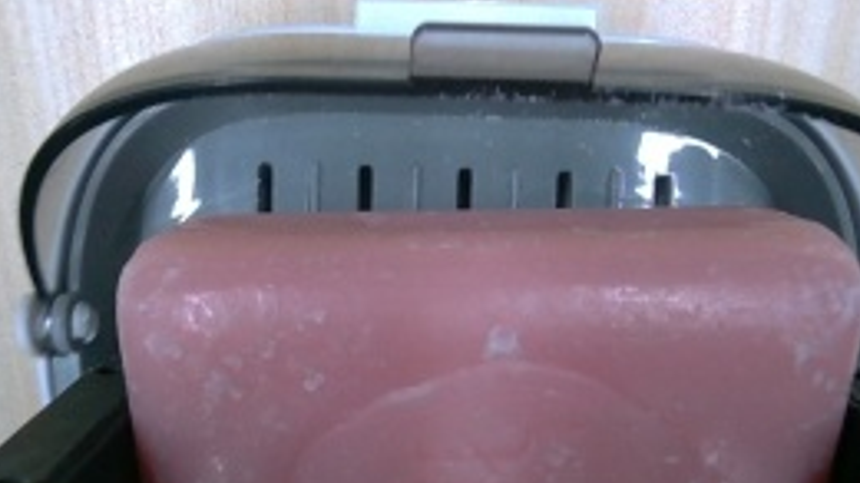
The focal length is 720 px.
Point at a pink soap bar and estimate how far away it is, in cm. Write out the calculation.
Position in the image: (487, 411)
Edges: (135, 442), (837, 430)
Size in the image = √((837 - 135)² + (442 - 430)²) = 702 px
True size ≈ 6.8 cm
Distance from the camera = focal length × true size / size in the image = 720 × 6.8 / 702 = 7.0 cm
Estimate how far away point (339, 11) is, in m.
0.137
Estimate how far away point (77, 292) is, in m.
0.086
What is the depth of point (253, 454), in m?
0.068
